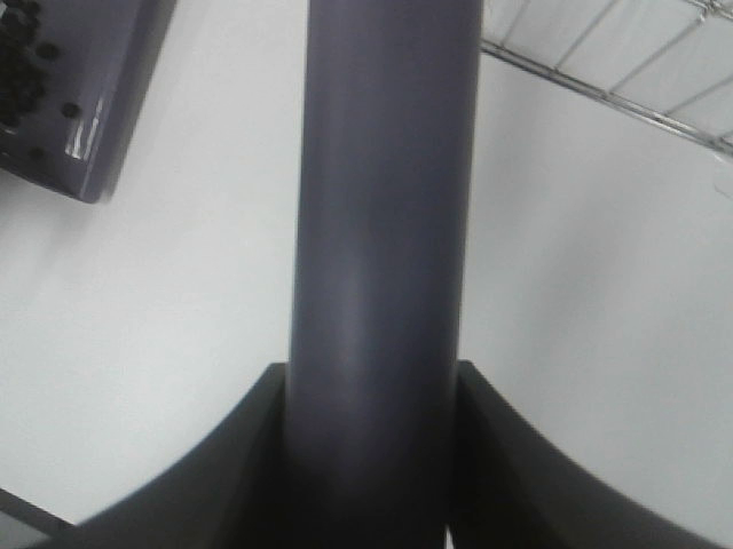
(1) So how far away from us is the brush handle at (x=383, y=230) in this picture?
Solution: 9.3cm
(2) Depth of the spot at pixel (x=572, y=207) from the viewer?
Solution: 36.4cm
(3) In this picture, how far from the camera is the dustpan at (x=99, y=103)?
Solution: 35.2cm
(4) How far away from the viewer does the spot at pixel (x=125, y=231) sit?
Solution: 37.5cm
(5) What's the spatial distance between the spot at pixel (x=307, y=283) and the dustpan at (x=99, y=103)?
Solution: 31.1cm
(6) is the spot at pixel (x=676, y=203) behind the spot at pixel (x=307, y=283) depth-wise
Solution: yes
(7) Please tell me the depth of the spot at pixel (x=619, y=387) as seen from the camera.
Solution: 36.3cm
